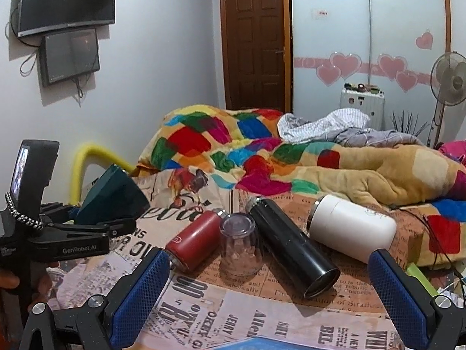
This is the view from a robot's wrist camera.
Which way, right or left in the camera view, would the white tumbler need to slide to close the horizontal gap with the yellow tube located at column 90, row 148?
left
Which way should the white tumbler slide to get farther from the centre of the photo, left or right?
right
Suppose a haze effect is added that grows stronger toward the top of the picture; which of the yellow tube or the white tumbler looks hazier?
the yellow tube
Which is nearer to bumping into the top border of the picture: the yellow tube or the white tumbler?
the yellow tube
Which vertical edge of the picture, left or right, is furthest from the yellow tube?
right
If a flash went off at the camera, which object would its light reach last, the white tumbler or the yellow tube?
the yellow tube
